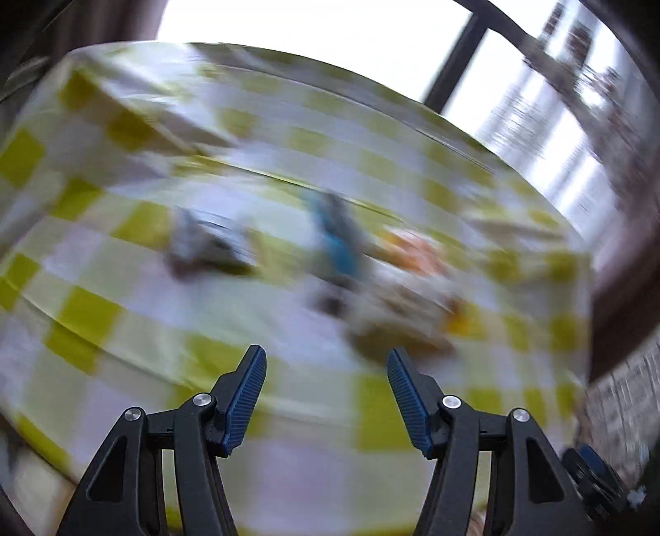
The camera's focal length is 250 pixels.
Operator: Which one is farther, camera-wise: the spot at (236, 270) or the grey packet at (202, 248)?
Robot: The spot at (236, 270)
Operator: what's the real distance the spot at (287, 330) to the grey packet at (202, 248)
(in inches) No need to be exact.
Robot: 3 in
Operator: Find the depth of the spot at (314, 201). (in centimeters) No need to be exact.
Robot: 19 cm
